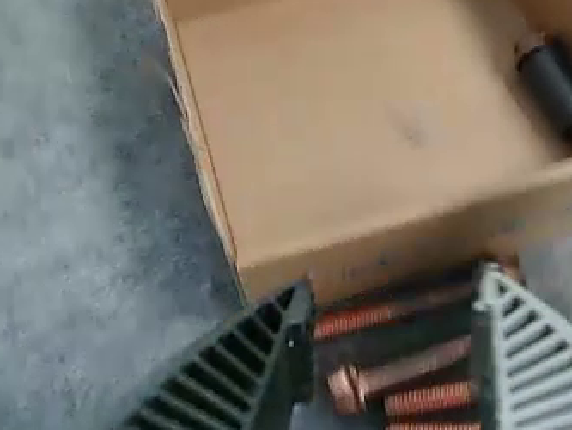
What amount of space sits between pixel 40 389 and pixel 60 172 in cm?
8.4

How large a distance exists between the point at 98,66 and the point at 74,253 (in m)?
0.087

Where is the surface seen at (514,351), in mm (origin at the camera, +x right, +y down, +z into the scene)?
(30, 18, 102)

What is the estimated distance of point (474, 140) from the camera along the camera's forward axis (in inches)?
11.71

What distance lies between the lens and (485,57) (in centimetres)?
31.7

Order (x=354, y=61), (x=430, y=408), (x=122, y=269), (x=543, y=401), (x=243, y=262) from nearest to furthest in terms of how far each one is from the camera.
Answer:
(x=543, y=401)
(x=243, y=262)
(x=430, y=408)
(x=122, y=269)
(x=354, y=61)

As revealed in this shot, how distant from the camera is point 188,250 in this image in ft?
0.933

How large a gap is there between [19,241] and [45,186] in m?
0.024

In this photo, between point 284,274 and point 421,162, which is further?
point 421,162

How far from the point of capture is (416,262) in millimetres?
256

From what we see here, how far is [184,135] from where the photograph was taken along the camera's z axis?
0.310 m

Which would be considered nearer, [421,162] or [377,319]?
[377,319]

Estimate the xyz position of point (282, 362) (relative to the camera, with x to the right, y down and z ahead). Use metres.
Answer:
(0.000, 0.022, 0.116)

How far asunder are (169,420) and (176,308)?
17.6cm

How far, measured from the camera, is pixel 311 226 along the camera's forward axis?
284mm

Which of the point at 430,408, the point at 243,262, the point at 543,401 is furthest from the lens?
the point at 430,408

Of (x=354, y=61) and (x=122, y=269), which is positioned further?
(x=354, y=61)

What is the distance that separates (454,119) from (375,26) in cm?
5.8

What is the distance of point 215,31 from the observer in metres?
0.333

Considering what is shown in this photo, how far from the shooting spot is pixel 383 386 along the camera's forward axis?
248 millimetres

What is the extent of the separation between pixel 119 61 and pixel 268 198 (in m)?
0.095

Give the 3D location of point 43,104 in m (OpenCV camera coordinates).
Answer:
(-0.097, -0.045, 0.322)

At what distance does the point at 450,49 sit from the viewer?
1.050 ft
